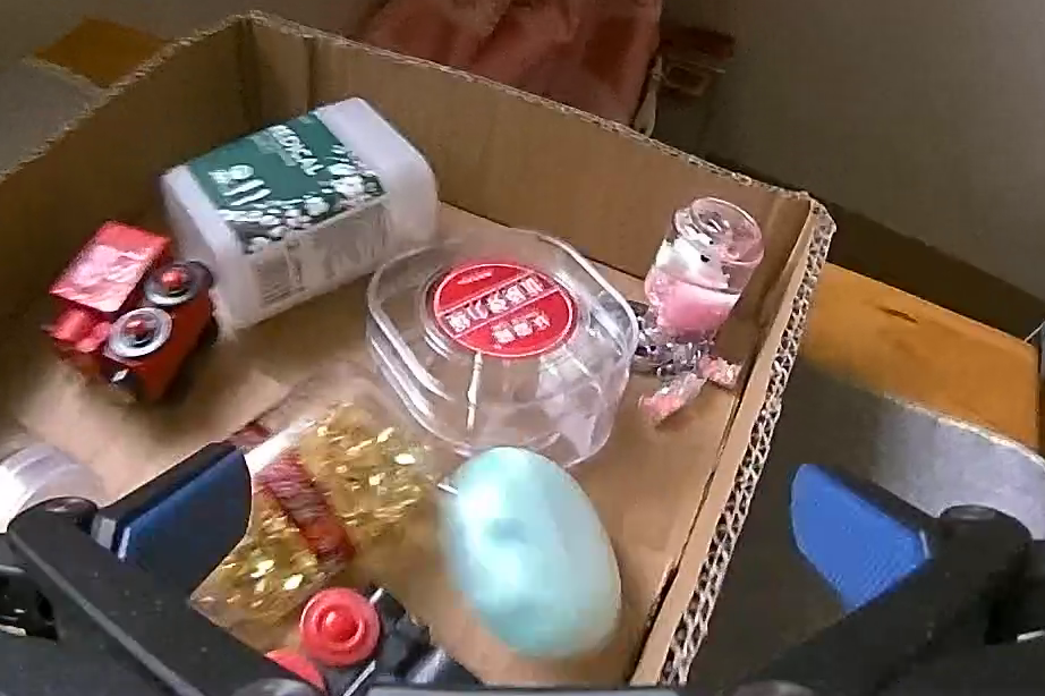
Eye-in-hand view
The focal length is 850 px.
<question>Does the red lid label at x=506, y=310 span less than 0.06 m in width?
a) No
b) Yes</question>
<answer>b</answer>
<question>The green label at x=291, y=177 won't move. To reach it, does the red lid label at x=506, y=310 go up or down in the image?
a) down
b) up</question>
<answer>b</answer>
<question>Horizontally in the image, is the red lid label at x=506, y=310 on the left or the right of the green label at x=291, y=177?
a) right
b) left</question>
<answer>a</answer>
